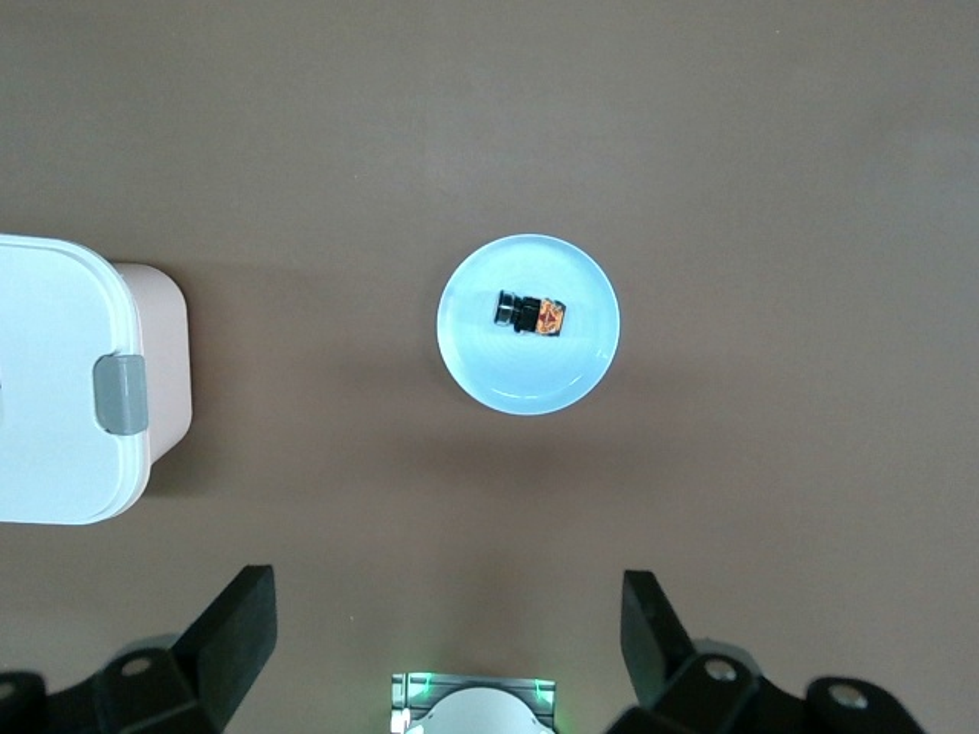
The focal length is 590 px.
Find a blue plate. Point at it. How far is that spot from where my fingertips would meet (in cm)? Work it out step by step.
Where the fingertips would meet: pixel (454, 584), depth ≈ 16.4 cm
Blue plate: pixel (522, 373), depth ≈ 63.0 cm
Ahead = object depth − fingertip depth = 63.0 − 16.4 = 46.6 cm
Right of the fingertips ≈ 4.2 cm
Down from the fingertips ≈ -5.5 cm
Distance = √(ahead² + right² + down²) = √(46.6² + 4.2² + (-5.5)²) = 47.1 cm
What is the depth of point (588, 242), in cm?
60.2
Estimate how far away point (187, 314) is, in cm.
61.8
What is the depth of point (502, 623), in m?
0.692
